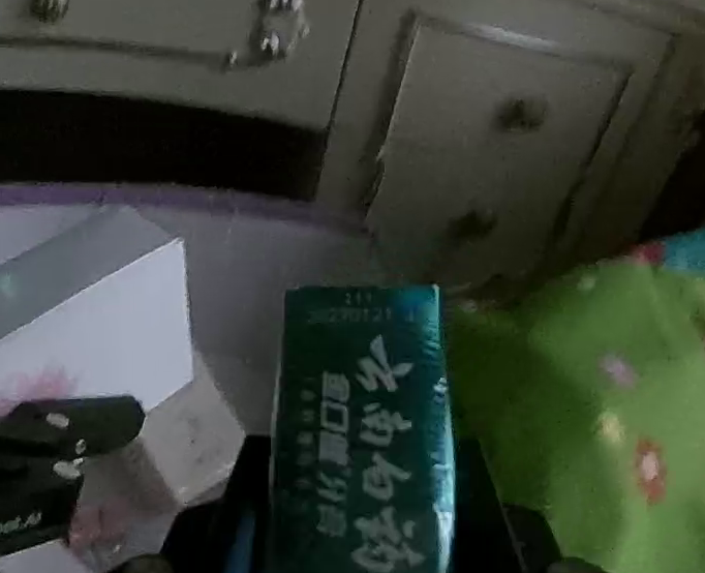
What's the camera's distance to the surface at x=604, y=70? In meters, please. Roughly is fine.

0.48 metres

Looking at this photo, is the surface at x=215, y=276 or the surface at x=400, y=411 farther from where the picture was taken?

The surface at x=215, y=276

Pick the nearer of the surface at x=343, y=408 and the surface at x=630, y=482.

The surface at x=343, y=408

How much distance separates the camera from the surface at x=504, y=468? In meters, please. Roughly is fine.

0.25 metres

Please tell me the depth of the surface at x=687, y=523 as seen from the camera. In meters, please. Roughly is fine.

0.24 metres

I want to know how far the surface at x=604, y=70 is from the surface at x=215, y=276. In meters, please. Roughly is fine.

0.35 metres

